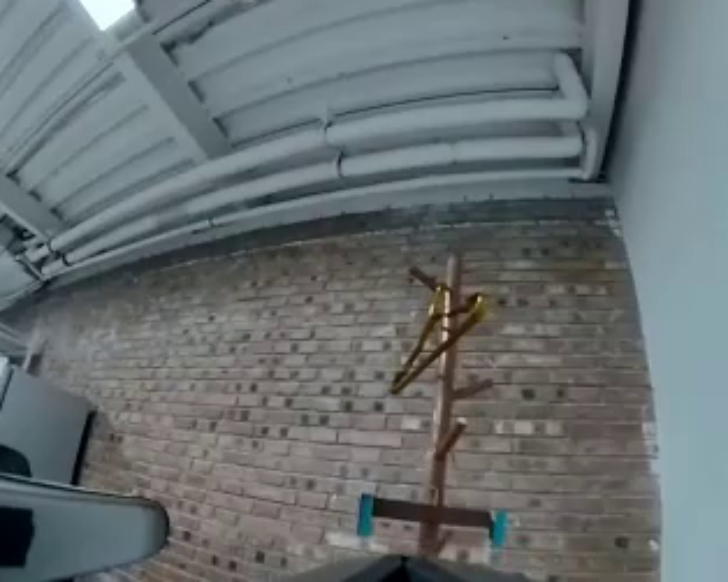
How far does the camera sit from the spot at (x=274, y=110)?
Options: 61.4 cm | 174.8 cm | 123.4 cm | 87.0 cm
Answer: 174.8 cm
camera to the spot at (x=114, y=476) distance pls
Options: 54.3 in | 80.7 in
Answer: 54.3 in
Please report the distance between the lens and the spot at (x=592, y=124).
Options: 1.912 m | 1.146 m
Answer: 1.146 m
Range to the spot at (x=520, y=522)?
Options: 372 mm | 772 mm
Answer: 772 mm
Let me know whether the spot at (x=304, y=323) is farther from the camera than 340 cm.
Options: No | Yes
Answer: No
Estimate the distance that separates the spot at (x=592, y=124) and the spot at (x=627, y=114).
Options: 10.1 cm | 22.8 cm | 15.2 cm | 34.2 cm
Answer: 15.2 cm
